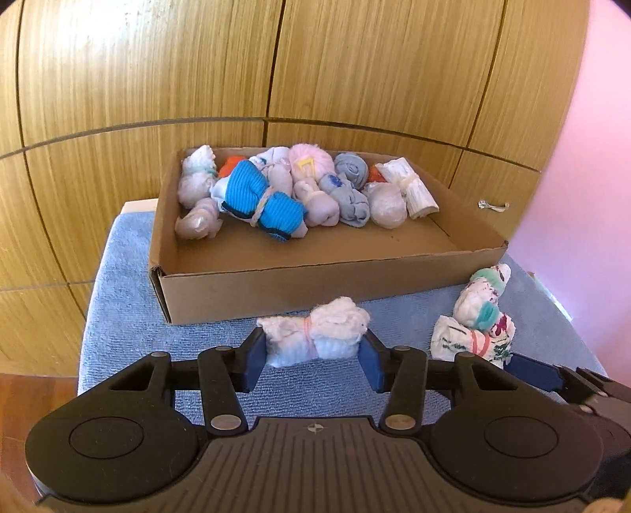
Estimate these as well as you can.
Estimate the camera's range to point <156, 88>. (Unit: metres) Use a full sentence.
The distance from the camera to point <156, 88> is 0.24 m.
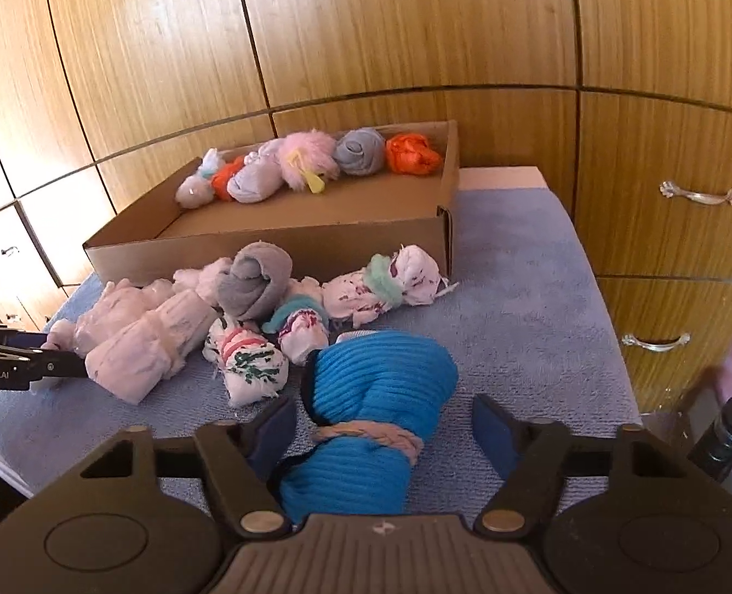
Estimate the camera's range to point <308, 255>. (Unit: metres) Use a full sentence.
The distance from the camera to point <308, 255> is 0.24 m.
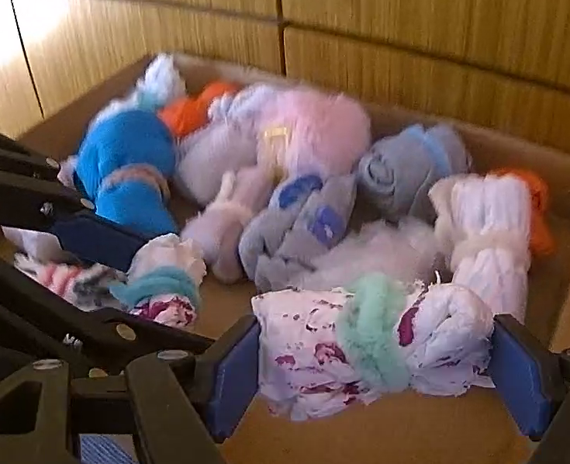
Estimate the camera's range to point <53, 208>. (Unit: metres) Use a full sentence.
The distance from the camera to point <53, 208> is 0.21 m.
